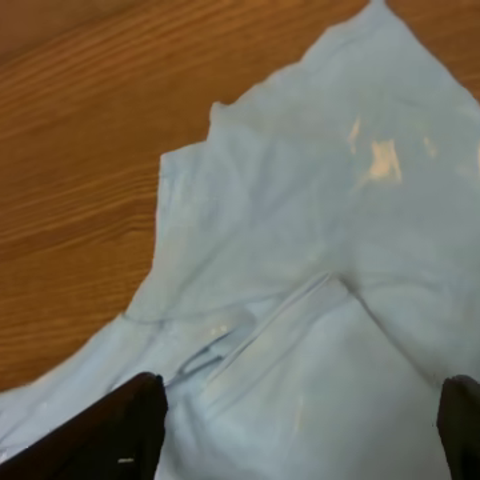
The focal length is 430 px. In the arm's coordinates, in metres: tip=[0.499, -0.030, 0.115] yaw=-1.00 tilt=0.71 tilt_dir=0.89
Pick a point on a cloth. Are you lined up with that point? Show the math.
Cloth: at (371, 294)
Spot straight below the gripper: (366, 370)
Gap right in the picture ≈ 0.003 m
Gap up in the picture ≈ 0.036 m
Picture right, in the arm's axes = (cos(yaw), sin(yaw)) = (cos(-1.00), sin(-1.00)) = (0.540, -0.841)
Picture up, in the arm's axes = (-sin(yaw), cos(yaw)) = (0.841, 0.540)
Move = gap right × picture right + gap up × picture up = 0.003 × (0.540, -0.841) + 0.036 × (0.841, 0.540) = (0.032, 0.017) m
New position = tip + move = (0.499, -0.030) + (0.032, 0.017) = (0.531, -0.013) m
Length of the move = √(0.032² + 0.017²) = 0.036 m
Lined up (within 0.02 m)? 0.036 ≥ 0.02, so no
